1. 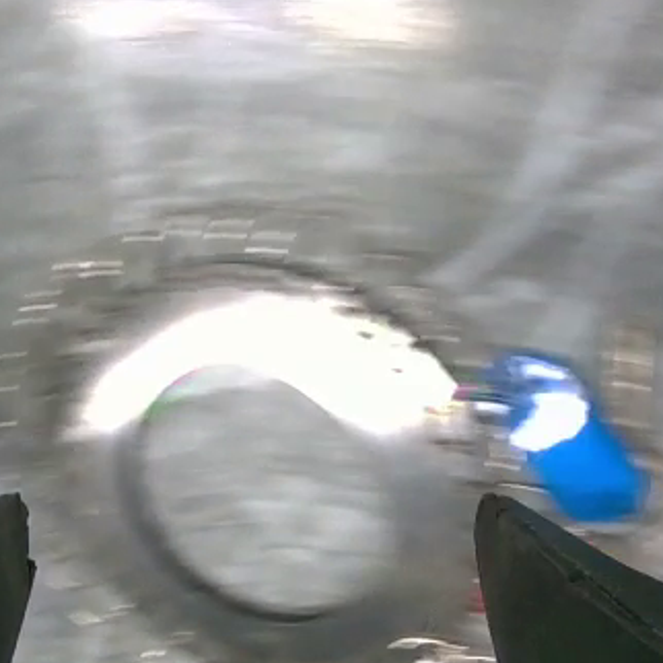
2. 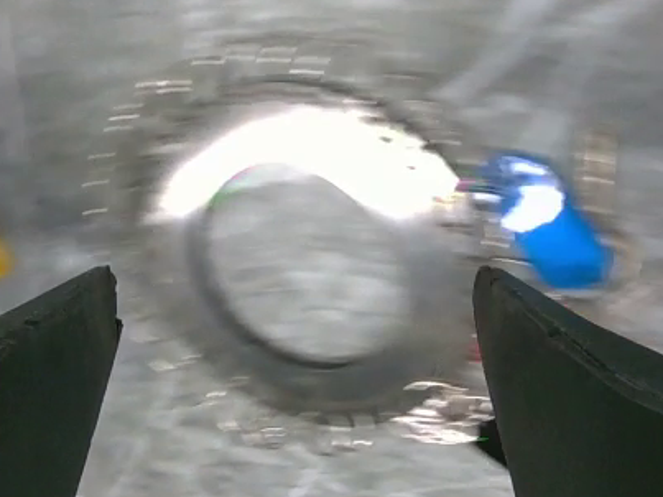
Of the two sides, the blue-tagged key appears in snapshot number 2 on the right.
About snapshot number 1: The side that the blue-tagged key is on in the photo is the right.
